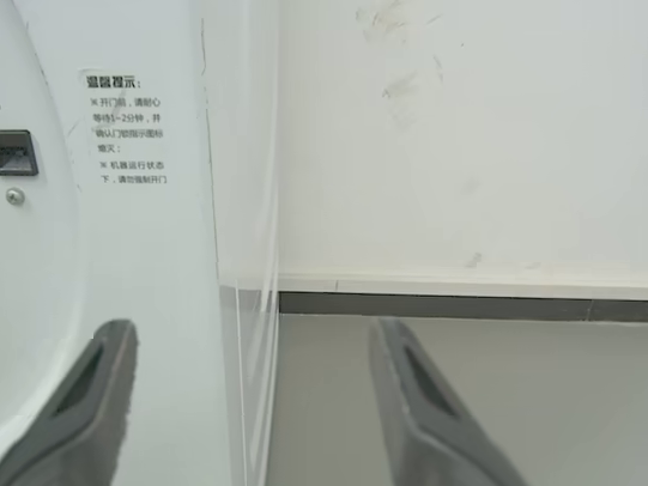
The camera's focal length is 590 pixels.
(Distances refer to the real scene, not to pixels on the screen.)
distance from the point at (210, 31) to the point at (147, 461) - 25 cm
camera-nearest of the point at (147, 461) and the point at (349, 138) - the point at (147, 461)
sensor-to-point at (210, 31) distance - 25 cm
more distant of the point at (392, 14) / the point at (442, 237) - the point at (442, 237)
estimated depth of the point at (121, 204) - 27 cm
